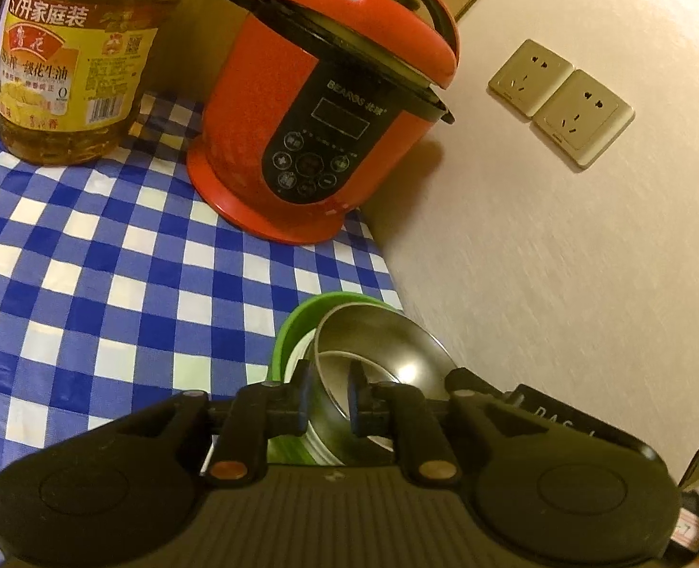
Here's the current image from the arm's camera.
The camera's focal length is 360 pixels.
Point to the big oil bottle, then give the depth in centimeters. If something is missing from the image, reply skip.
Answer:
[70, 75], 17.7 centimetres
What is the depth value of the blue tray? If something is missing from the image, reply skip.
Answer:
skip
Point to the green bowl. If something is missing from the image, reply skip.
Answer:
[294, 323]
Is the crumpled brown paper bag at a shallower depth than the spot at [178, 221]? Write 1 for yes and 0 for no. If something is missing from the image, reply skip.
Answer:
skip
Estimate depth: the spot at [484, 340].
Answer:
33.7 centimetres
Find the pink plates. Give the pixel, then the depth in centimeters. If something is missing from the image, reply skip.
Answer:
skip
Point to the red pressure cooker, then give the depth in centimeters. If something is missing from the image, reply skip.
Answer:
[323, 122], 25.5 centimetres
